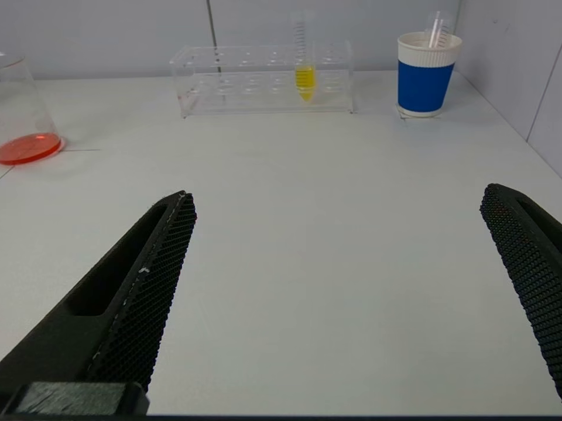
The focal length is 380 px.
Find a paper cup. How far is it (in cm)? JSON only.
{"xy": [424, 63], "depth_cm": 45.2}
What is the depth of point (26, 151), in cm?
42.6
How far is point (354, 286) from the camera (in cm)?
27.5
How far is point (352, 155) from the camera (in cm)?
42.5
